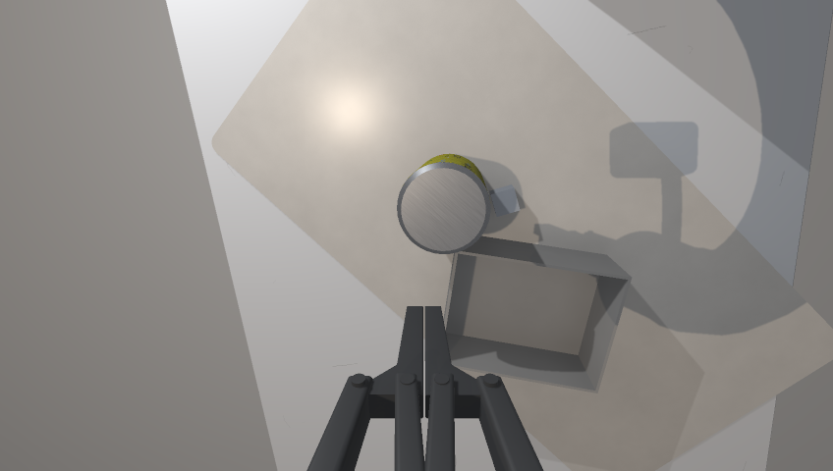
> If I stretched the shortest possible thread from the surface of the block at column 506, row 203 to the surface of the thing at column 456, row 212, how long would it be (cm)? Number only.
0.5
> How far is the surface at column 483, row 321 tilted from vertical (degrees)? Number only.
90
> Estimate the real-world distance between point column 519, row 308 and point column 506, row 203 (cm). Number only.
12.5
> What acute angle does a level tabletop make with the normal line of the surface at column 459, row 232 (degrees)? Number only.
90
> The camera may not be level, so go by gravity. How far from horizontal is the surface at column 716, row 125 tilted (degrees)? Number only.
0
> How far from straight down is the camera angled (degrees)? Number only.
17
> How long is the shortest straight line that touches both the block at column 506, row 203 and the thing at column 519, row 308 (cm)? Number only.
2.8
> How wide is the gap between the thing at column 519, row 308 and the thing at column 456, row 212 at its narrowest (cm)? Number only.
1.0
